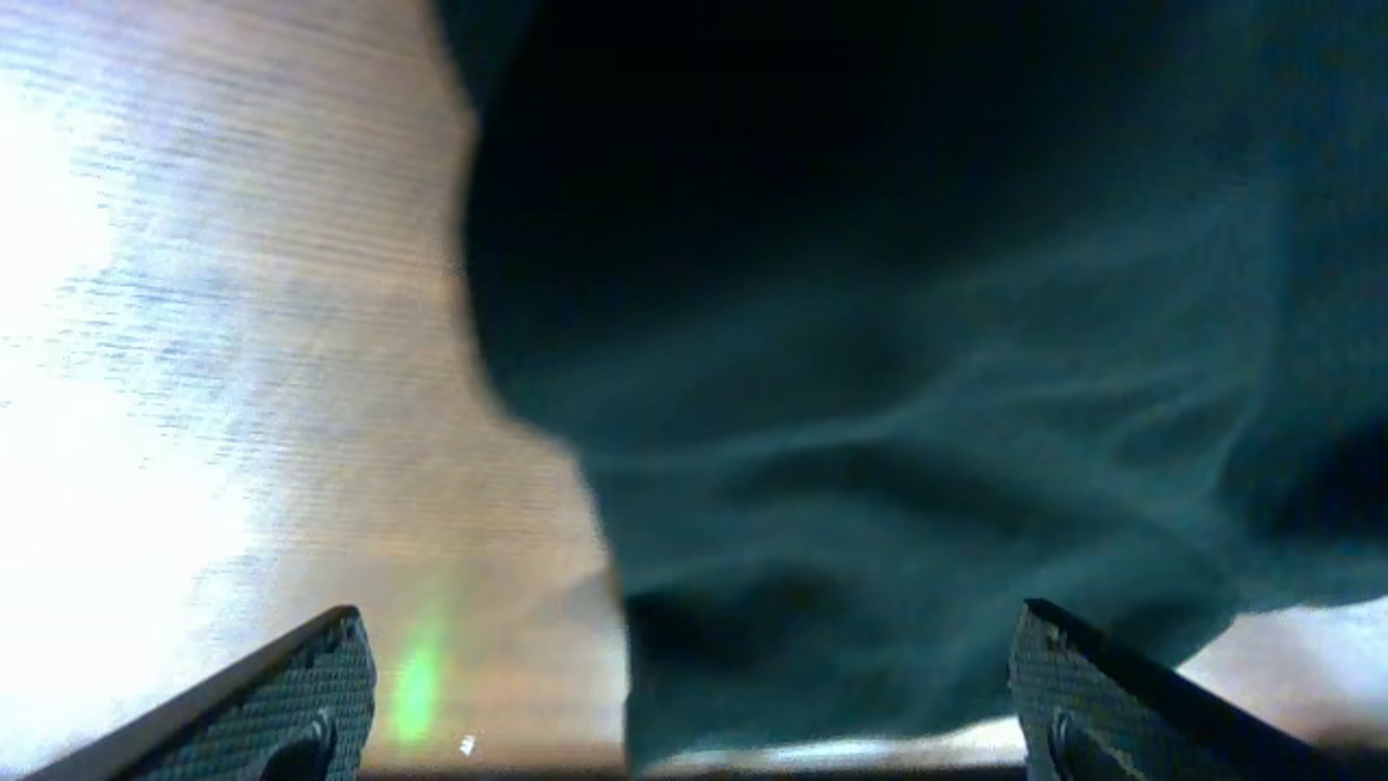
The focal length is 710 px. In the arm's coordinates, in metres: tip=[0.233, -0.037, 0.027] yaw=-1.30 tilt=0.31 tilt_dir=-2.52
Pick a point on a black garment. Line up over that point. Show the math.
Black garment: pixel (927, 263)
Spot straight below the gripper: (668, 437)
Error right in the image ≈ 0.039 m
Error up in the image ≈ 0.034 m
Image right, in the arm's axes = (cos(yaw), sin(yaw)) = (cos(-1.30), sin(-1.30)) = (0.267, -0.964)
Image up, in the arm's axes = (-sin(yaw), cos(yaw)) = (0.964, 0.267)
Move = error right · image right + error up · image up = 0.039 · (0.267, -0.964) + 0.034 · (0.964, 0.267) = (0.043, -0.029) m
Target = tip + move = (0.233, -0.037) + (0.043, -0.029) = (0.276, -0.066) m
Length of the move = √(0.043² + (-0.029)²) = 0.052 m
Already lined up (within 0.02 m)? 0.052 ≥ 0.02, so no
